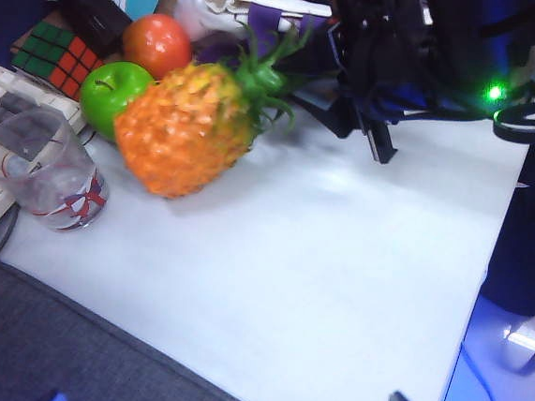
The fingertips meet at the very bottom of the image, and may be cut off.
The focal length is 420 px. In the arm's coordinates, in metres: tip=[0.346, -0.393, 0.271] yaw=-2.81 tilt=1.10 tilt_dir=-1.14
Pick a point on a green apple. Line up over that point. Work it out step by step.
Green apple: pixel (114, 83)
Where the gripper would land: below the picture
Error right in the picture ≈ -0.172 m
Error up in the picture ≈ 0.324 m
Picture right, in the arm's axes = (cos(yaw), sin(yaw)) = (cos(-2.81), sin(-2.81)) = (-0.946, -0.326)
Picture up, in the arm's axes = (-sin(yaw), cos(yaw)) = (0.326, -0.946)
Move = error right × picture right + error up × picture up = -0.172 × (-0.946, -0.326) + 0.324 × (0.326, -0.946) = (0.268, -0.250) m
Goal = tip + move = (0.346, -0.393) + (0.268, -0.250) = (0.614, -0.643) m
Distance to move = √(0.268² + (-0.250)²) = 0.367 m
Lined up before the move (within 0.02 m)? 0.367 ≥ 0.02, so no
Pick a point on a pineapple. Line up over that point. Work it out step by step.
Pineapple: pixel (194, 122)
Where the gripper would land: below the picture
Error right in the picture ≈ -0.077 m
Error up in the picture ≈ 0.238 m
Picture right, in the arm's axes = (cos(yaw), sin(yaw)) = (cos(-2.81), sin(-2.81)) = (-0.946, -0.326)
Picture up, in the arm's axes = (-sin(yaw), cos(yaw)) = (0.326, -0.946)
Move = error right × picture right + error up × picture up = -0.077 × (-0.946, -0.326) + 0.238 × (0.326, -0.946) = (0.150, -0.200) m
Goal = tip + move = (0.346, -0.393) + (0.150, -0.200) = (0.496, -0.593) m
Distance to move = √(0.150² + (-0.200)²) = 0.250 m
Lined up before the move (within 0.02 m)? 0.250 ≥ 0.02, so no
